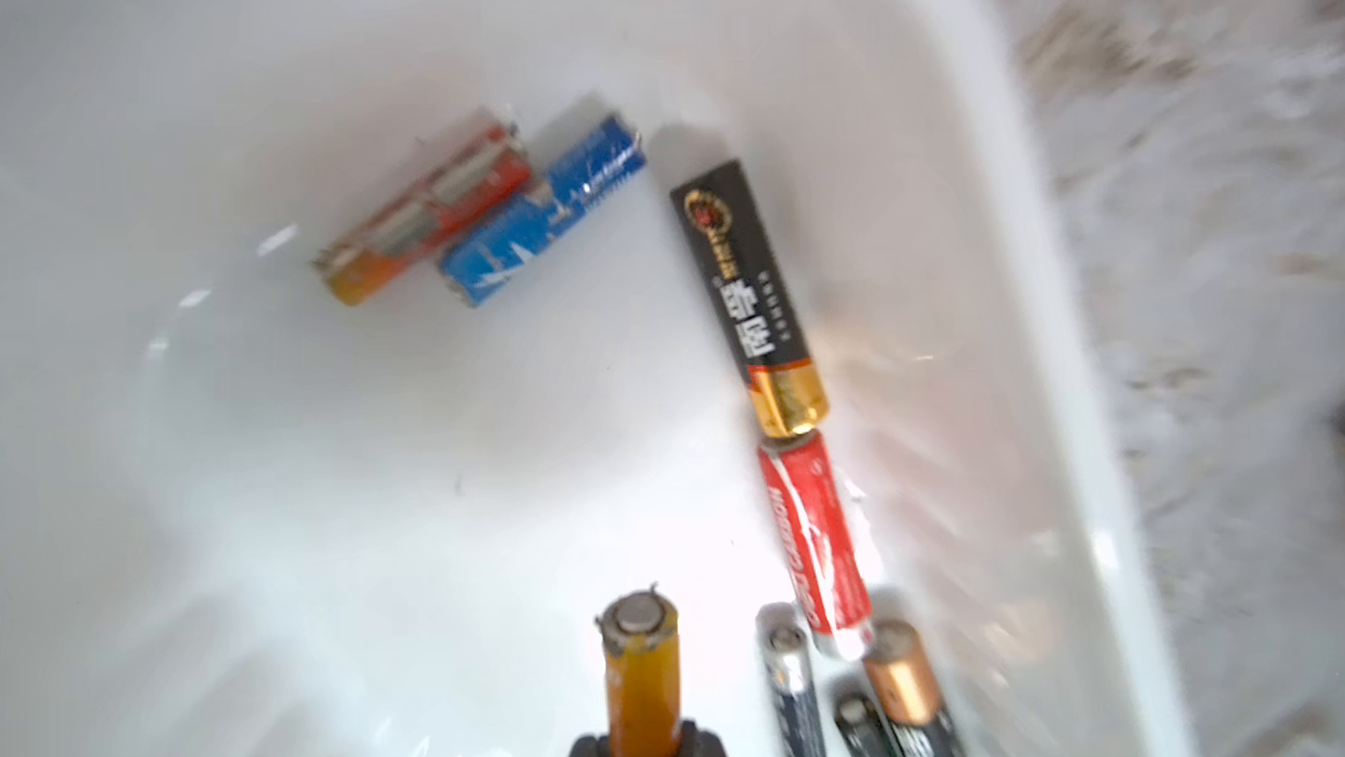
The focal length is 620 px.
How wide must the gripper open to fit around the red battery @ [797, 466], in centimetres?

Something like 1.4 centimetres.

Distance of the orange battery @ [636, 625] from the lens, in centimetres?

It's roughly 8.5 centimetres from the lens.

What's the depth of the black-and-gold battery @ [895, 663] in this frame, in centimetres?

It's 14.2 centimetres away.

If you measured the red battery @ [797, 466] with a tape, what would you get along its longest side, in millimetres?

around 52 millimetres

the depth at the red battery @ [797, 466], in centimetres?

I'd estimate 12.7 centimetres.

